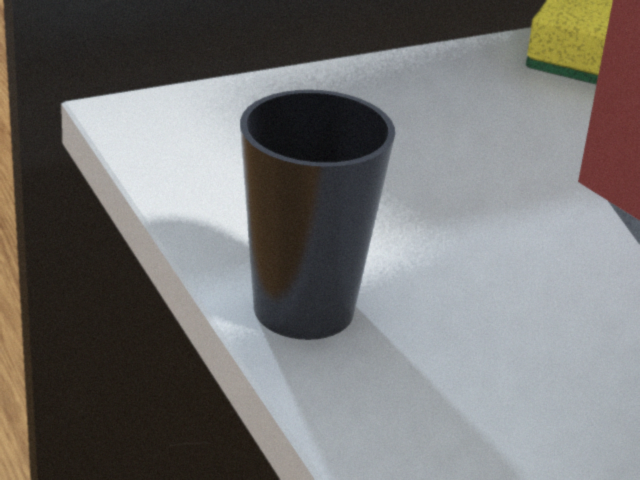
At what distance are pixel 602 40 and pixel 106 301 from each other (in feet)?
1.209

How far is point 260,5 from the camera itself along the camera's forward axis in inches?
36.07

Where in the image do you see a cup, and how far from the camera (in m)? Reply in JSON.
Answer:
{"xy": [311, 205], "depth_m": 0.607}

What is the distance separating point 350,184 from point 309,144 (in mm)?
60

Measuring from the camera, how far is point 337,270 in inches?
24.93

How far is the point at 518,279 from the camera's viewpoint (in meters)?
0.706

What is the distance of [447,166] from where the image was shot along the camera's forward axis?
79.1cm

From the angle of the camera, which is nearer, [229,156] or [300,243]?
[300,243]

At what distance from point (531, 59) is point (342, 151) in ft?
0.900

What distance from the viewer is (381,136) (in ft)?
2.078

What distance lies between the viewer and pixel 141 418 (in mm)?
1058

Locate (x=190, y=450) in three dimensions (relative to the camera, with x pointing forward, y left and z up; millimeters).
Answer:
(1097, 97, -157)

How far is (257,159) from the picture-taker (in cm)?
60.6

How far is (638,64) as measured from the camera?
18.80 inches

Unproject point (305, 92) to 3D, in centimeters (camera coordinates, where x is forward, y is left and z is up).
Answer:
(64.6, 0.6, 6.5)

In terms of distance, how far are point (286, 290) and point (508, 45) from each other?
34.4 centimetres

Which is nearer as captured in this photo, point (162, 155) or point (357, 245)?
point (357, 245)
